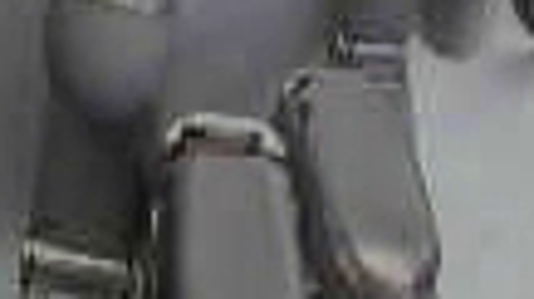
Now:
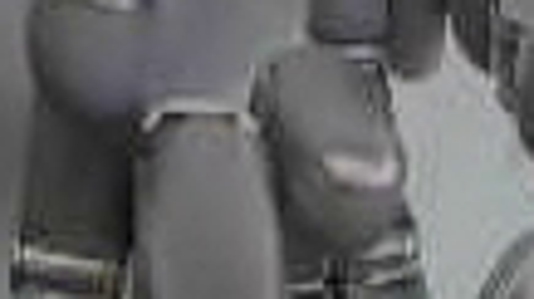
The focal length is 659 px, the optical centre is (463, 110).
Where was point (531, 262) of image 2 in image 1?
out of view
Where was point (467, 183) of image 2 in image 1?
[512, 256]
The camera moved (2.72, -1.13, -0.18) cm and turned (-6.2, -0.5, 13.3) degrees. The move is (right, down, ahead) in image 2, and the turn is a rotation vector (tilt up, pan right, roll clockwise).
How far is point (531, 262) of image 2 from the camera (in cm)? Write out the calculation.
Match in image 1: out of view, so can't triangulate
Estimated depth ≈ 35.4 cm
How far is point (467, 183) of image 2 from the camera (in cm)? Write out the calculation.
Match in image 1: (512, 256)
Lens distortion: too large to triangulate
Estimated depth ≈ 26.6 cm
